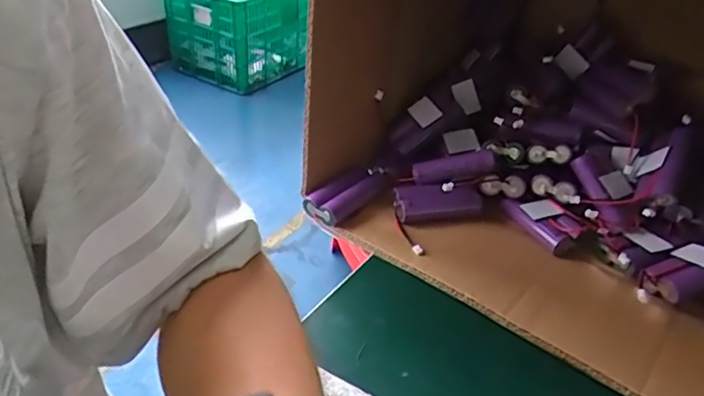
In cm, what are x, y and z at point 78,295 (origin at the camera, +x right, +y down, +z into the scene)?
(-12.1, 4.3, 24.0)

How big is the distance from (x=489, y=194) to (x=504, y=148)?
0.046 meters

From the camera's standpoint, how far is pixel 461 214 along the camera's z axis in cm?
45.0

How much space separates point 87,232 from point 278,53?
2.263 meters

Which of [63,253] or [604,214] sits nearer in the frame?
[63,253]

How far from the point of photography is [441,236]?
0.436 metres

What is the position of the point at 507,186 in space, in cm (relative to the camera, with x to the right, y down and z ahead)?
(12.4, -0.9, 44.0)

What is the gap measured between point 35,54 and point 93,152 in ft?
0.159

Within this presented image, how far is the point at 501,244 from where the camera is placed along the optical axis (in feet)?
1.390

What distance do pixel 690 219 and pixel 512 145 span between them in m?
0.140

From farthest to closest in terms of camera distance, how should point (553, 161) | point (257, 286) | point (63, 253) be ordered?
point (553, 161)
point (257, 286)
point (63, 253)

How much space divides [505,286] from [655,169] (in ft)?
0.488

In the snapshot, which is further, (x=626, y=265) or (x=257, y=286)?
(x=626, y=265)

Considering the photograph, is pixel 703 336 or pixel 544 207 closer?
pixel 703 336

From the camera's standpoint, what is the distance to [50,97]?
0.651ft

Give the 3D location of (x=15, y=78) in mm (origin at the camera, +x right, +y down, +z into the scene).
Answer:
(-117, -41, 189)

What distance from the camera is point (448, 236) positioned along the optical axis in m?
0.434

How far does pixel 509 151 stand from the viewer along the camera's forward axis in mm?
466

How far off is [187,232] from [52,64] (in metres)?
0.099

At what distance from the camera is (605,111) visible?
44.4 centimetres

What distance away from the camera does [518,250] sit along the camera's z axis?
42.0 cm

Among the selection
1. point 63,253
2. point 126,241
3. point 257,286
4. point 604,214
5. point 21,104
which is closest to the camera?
point 21,104

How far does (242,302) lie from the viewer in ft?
0.882
